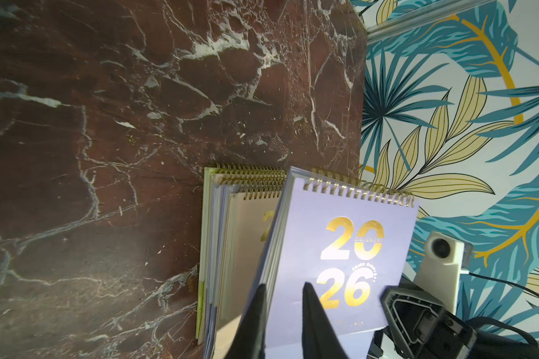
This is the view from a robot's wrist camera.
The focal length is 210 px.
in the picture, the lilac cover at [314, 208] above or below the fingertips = Above.
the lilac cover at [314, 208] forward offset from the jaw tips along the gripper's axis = 3.0 in.
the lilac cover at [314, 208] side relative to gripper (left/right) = Right.
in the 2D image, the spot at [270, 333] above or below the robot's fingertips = Below.
